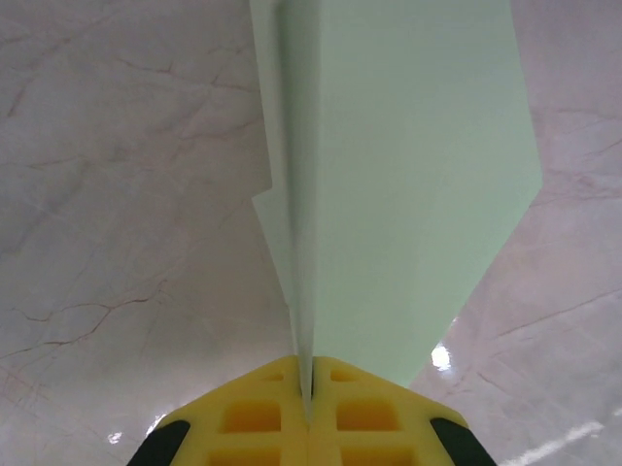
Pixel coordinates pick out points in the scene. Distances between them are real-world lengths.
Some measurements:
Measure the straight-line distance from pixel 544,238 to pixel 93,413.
0.183 m
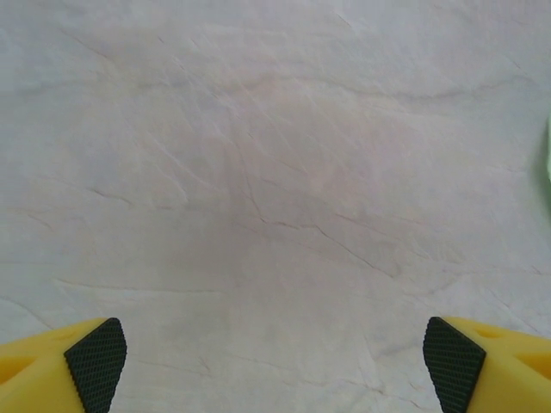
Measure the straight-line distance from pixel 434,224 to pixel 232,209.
0.141 m
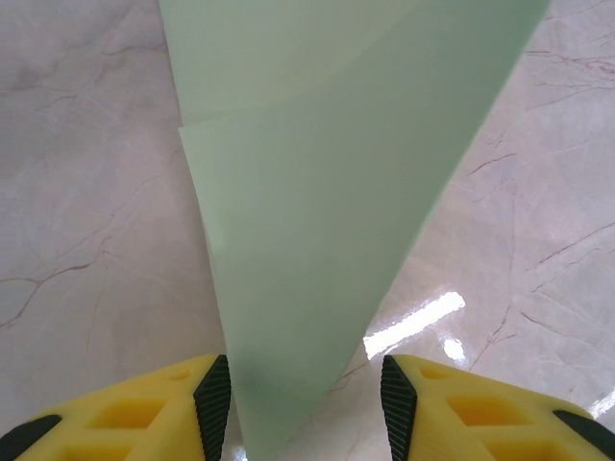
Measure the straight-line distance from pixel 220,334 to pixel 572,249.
0.121 m
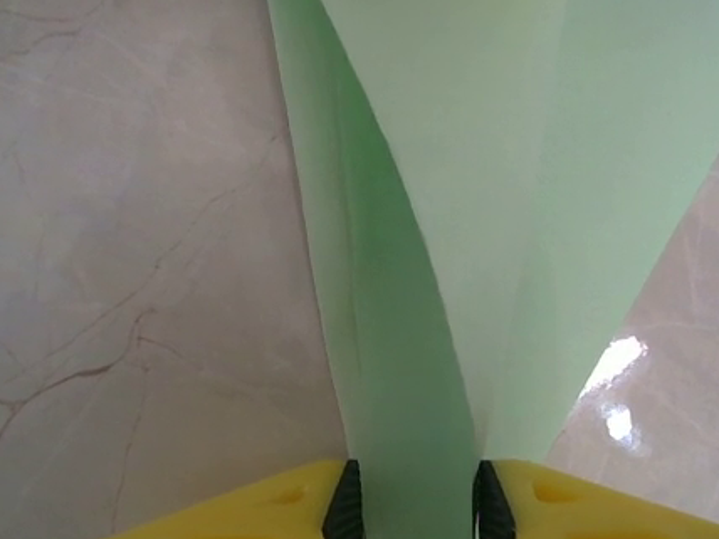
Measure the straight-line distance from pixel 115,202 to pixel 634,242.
0.079 m
